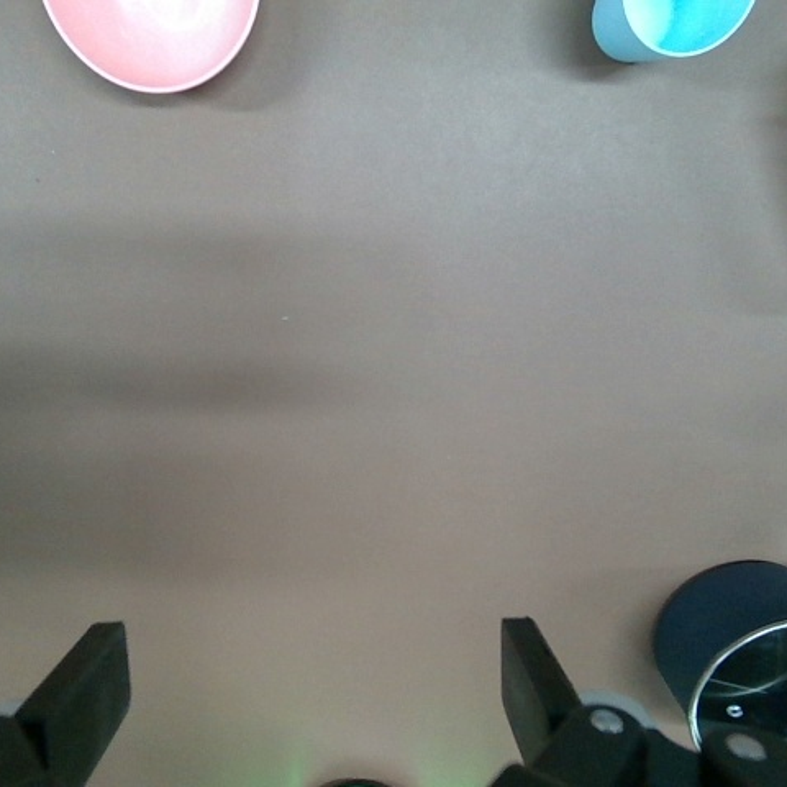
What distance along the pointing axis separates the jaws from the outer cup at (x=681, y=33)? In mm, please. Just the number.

276

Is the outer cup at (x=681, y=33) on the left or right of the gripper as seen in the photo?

right

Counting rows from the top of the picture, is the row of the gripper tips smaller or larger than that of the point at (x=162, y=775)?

smaller

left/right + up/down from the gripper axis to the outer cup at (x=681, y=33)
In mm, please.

223 to the right; 266 up

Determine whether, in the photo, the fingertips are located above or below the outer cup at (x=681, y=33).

below

